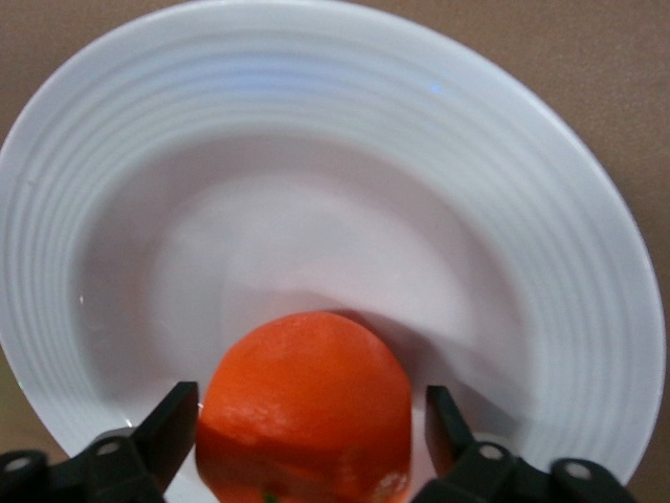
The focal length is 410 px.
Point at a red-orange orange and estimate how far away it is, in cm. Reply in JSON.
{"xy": [305, 403], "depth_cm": 11.7}
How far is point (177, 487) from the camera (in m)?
0.177
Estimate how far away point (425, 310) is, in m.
0.134
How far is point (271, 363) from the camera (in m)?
0.125
